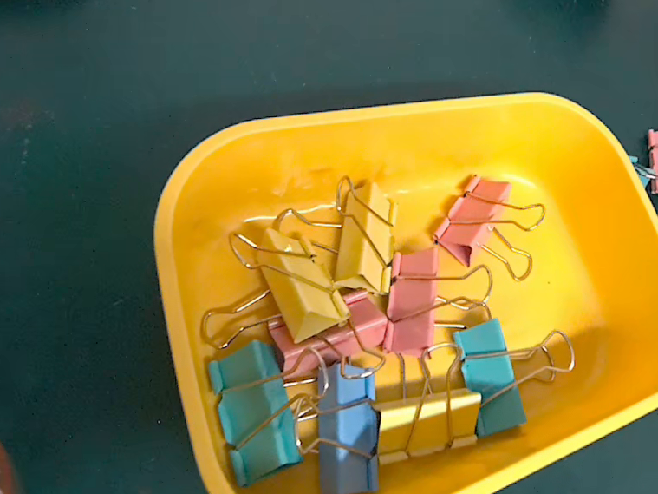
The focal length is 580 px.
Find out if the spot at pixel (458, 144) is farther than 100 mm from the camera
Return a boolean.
True
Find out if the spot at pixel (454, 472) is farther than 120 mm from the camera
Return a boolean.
True
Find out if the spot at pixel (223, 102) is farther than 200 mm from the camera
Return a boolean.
True
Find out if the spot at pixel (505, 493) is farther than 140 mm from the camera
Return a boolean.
True
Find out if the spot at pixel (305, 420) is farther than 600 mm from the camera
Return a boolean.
False
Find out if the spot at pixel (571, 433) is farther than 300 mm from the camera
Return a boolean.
False
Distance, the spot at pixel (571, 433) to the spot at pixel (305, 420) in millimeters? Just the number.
118
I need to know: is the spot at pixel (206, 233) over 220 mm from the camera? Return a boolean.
True
